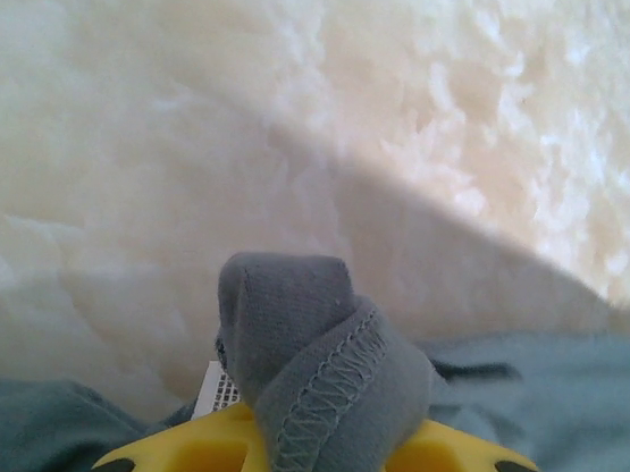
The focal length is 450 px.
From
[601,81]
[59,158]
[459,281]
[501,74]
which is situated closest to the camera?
[59,158]

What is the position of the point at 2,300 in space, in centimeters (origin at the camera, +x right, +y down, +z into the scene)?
(-9.9, 2.0, 13.8)

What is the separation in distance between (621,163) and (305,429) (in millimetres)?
328

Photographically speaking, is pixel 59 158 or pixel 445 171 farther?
pixel 445 171

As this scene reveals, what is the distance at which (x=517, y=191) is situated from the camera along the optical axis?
0.25 m

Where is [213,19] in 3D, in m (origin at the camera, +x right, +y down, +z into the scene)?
(-0.040, -0.086, 0.179)

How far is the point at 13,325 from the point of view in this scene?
0.14m

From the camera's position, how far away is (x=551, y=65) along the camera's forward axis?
275 millimetres

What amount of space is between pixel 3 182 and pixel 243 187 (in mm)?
80

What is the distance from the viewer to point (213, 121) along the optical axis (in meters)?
0.17

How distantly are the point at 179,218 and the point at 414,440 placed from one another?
0.12 m

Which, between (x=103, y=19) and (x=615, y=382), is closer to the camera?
(x=103, y=19)

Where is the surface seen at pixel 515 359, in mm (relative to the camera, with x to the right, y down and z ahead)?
(106, 65, 234)

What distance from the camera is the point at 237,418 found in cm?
7.7

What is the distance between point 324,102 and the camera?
0.654ft

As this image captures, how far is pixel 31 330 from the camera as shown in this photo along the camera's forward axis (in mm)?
141

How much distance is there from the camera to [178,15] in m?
0.17

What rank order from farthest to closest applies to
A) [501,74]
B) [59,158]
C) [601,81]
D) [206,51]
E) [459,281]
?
1. [601,81]
2. [501,74]
3. [459,281]
4. [206,51]
5. [59,158]

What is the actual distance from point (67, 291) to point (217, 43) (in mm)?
109

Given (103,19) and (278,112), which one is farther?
(278,112)

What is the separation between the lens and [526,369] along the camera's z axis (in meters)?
0.24

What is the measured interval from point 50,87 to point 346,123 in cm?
11.7

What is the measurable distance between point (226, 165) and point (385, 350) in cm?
12.6
